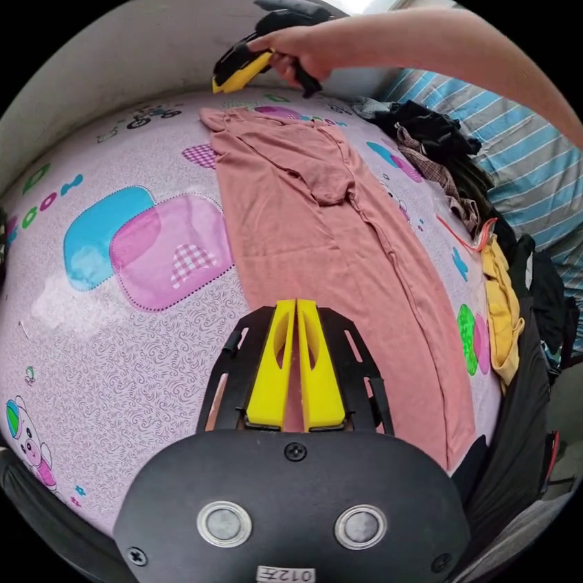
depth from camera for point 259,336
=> ~0.093 metres
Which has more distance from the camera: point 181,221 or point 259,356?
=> point 181,221
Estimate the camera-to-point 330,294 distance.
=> ~0.184 metres
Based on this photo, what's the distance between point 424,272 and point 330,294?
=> ~0.182 metres
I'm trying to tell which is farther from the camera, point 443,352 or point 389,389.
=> point 443,352
